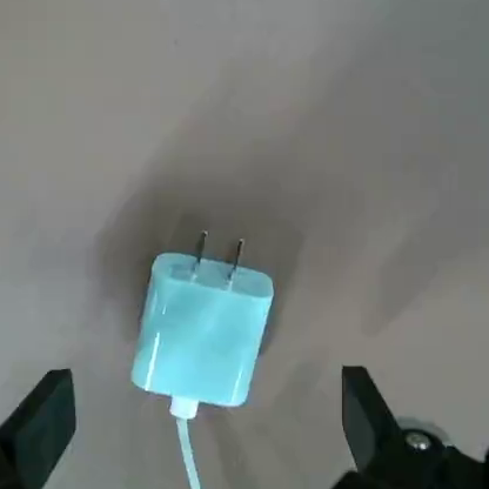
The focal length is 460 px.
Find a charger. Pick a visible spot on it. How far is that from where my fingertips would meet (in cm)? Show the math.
Where the fingertips would meet: at (211, 370), depth ≈ 15.6 cm
Charger: at (207, 306), depth ≈ 14.8 cm
Ahead = object depth - fingertip depth = 14.8 - 15.6 = -0.8 cm
Right of the fingertips ≈ -0.1 cm
Down from the fingertips ≈ -2.4 cm
Total distance = sqrt(ahead^2 + right^2 + down^2) = sqrt((-0.8)^2 + (-0.1)^2 + (-2.4)^2) = 2.5 cm
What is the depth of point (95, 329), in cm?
18.0
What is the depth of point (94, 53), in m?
0.157
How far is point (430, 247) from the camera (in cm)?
17.3
